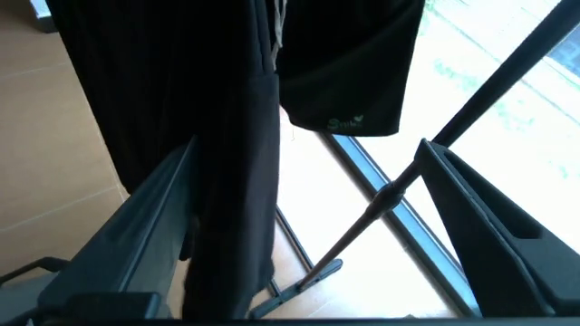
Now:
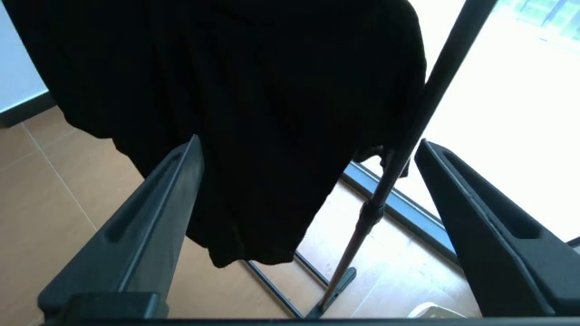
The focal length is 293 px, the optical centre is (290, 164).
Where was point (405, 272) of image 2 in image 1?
[389, 277]
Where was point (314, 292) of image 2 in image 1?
[296, 270]
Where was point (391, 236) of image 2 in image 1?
[386, 240]
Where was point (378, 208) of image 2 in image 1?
[397, 194]
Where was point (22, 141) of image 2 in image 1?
[56, 50]
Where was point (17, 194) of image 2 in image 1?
[40, 99]
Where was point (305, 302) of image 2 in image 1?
[286, 277]
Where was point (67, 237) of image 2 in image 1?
[77, 153]
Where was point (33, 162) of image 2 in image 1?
[61, 73]
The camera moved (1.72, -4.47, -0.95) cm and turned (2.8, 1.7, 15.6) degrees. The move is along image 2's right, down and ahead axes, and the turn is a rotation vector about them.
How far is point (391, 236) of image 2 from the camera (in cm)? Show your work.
Same point in image 1: (386, 240)
Lens distortion: small
Corrected for the turn = (386, 240) rotated by (-2.8, -1.7, -15.6) degrees = (396, 227)
Disparity in y = 227 - 236 = -9 px, too small to triangulate
Depth by eye ≈ 123.3 cm
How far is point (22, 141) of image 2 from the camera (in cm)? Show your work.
Same point in image 1: (56, 50)
Lens distortion: too large to triangulate
Depth by eye ≈ 139.1 cm
